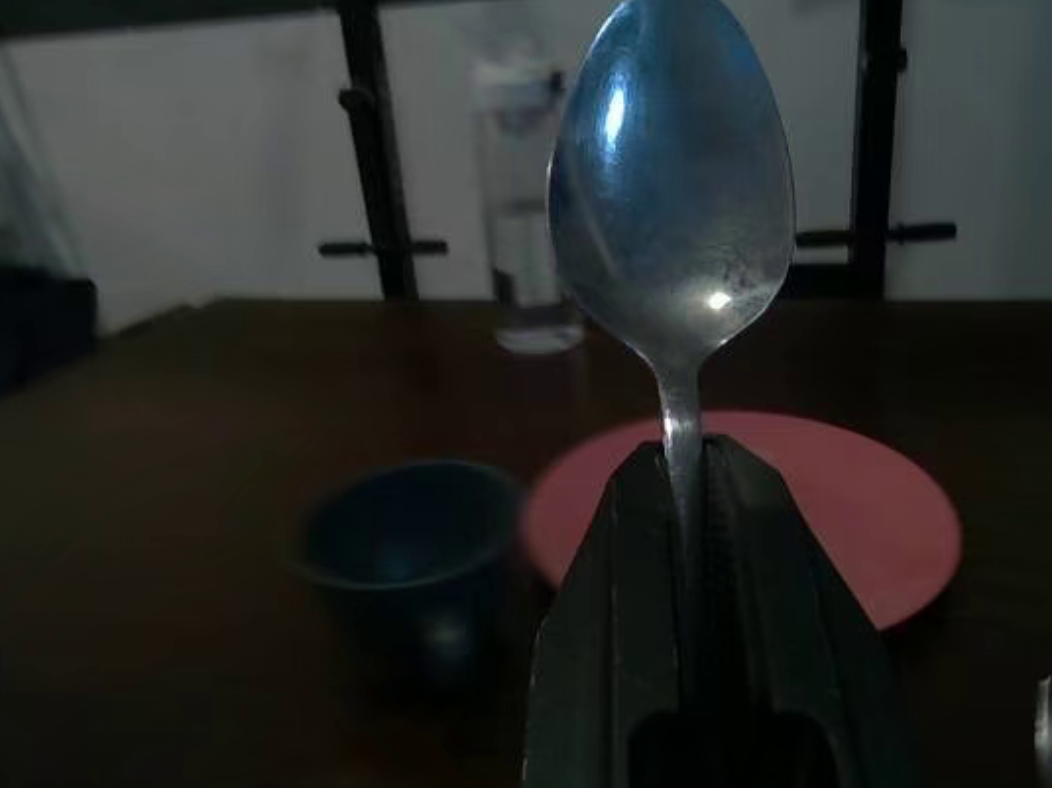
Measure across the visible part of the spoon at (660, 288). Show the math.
Real size ≈ 3.4 cm
Edges: (569, 288), (777, 288)
Apparent size = 777 - 569 = 208 px
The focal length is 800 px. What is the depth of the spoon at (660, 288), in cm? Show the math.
Distance = focal length · real size / apparent size = 800 · 3.4 / 208 = 13.1 cm
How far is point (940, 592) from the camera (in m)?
0.36
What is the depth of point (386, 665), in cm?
32.3
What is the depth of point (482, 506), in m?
0.36
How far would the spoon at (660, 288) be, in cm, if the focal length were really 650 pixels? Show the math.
Distance = focal length · real size / apparent size = 650 · 3.4 / 208 = 10.6 cm
